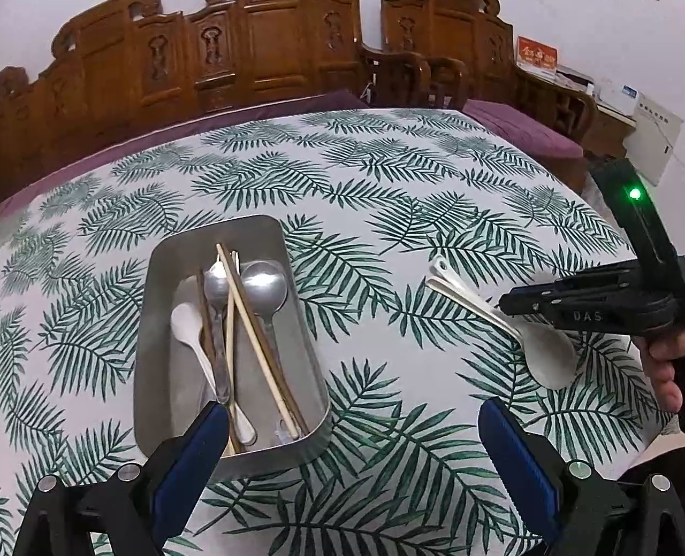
Operator: Measure how much further back the point at (585,361) is relative to the point at (260,442). Answer in mm.
Robot: ~42 millimeters
Operator: Give the depth of the point at (348,481) relative to the camera. Answer in mm.
Robot: ~184 millimeters
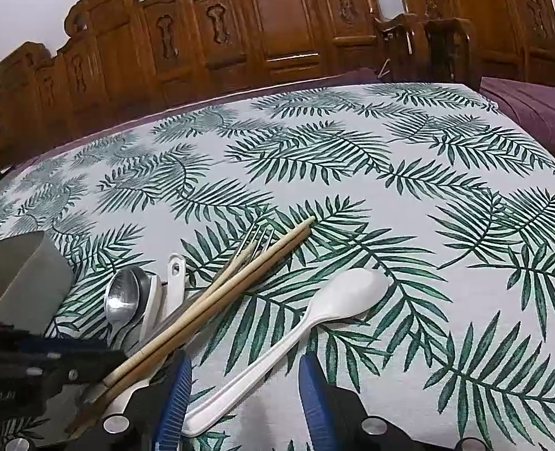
Operator: Measure how much further back the point at (492,124) is relative to the point at (278,246). Answer in mm.
Robot: ~147 millimeters
Operator: Give the depth of the point at (82,187) relative to the camera. Answer in mm.
Robot: ~478 millimeters
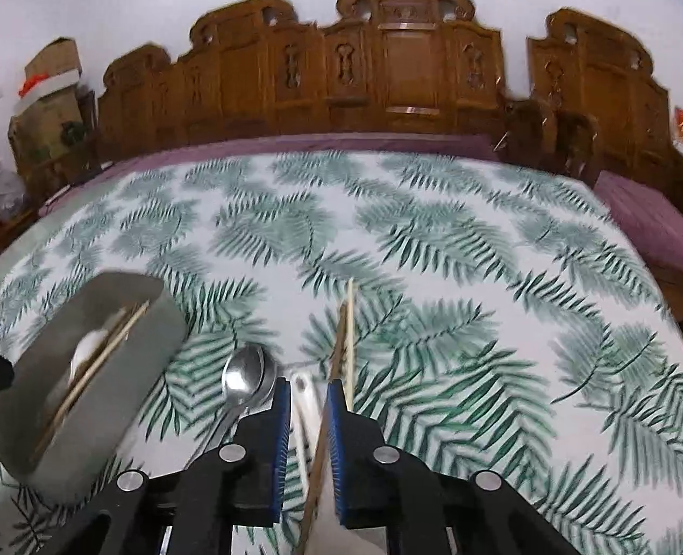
Operator: Measure how much further back the point at (180,246) is relative to the point at (498,469). Answer in mm.
Robot: ~238 millimeters
Operator: Give the depth of the point at (39,211) relative to the camera. Answer in mm.
Robot: ~1156 millimeters
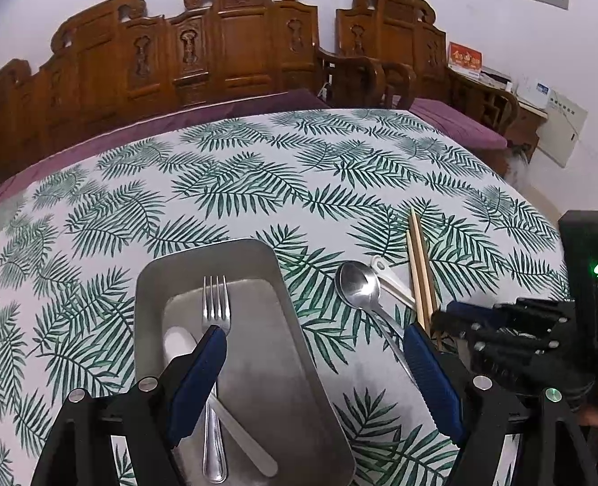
Operator: Measure how much further back the point at (228,153) is relative to the point at (182,390). Answer in mm.
Robot: ~394 millimeters
Operator: Give the depth of the point at (327,475) relative to the camera. Answer in mm.
Robot: ~145 millimeters
